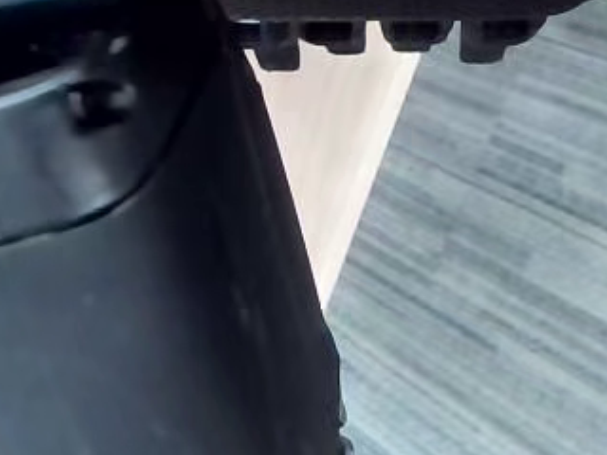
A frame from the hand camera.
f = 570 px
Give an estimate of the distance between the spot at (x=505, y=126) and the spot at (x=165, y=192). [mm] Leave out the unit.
589
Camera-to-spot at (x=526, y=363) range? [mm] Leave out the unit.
607
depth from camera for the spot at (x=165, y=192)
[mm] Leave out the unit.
48
